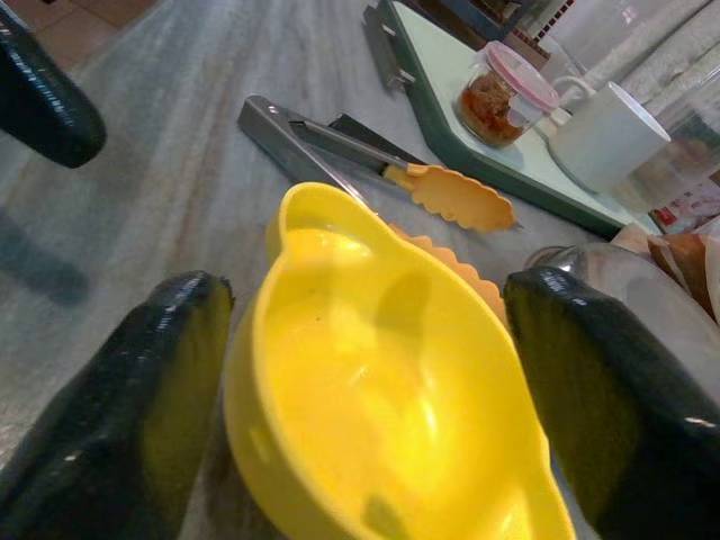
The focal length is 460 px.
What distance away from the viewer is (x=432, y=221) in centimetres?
29.4

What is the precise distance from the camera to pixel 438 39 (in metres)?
0.500

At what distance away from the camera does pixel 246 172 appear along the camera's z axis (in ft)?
0.762

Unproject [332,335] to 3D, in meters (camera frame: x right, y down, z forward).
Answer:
(-0.012, 0.028, 0.180)

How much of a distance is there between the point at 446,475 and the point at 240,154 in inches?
7.03

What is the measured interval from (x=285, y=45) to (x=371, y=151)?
0.135 meters

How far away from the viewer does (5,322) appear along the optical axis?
13.6cm

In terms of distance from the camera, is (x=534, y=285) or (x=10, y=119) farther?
(x=10, y=119)

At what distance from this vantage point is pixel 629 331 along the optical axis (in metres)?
0.067

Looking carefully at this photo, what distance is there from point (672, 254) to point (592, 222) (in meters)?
0.106

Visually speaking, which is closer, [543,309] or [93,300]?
[543,309]

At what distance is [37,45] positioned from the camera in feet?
0.372

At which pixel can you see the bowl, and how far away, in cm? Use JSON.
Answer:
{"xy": [371, 416], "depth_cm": 17.3}

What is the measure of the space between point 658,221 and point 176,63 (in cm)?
51.3

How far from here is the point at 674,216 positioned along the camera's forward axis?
1.770ft

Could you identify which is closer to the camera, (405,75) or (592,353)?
(592,353)

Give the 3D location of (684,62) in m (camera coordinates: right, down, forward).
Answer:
(0.569, -0.356, 0.808)

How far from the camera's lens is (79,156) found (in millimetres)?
116
